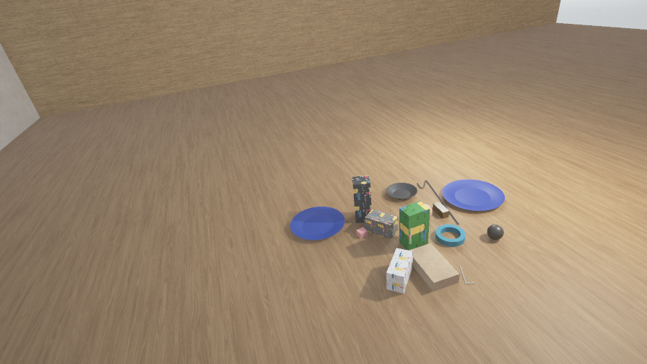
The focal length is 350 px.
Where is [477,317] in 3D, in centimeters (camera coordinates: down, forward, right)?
(41.7, 107.4, 47.5)

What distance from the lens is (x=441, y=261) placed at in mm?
1233

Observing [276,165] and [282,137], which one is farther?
[282,137]

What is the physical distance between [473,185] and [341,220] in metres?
0.682

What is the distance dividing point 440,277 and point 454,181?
0.686 metres

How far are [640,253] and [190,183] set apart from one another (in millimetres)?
2079

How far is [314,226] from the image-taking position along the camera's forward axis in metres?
1.551

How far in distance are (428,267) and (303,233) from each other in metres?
0.543

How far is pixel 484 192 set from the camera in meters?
1.638

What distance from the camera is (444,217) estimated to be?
1.507m

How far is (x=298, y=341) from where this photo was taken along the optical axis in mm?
1069

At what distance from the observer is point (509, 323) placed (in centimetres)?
104.6

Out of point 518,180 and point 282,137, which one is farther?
point 282,137

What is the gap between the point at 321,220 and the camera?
1.582 metres

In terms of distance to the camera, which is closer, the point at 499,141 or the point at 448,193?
the point at 448,193

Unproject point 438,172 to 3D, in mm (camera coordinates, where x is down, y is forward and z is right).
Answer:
(-48, 1843, 609)

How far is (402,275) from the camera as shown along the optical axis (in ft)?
3.768
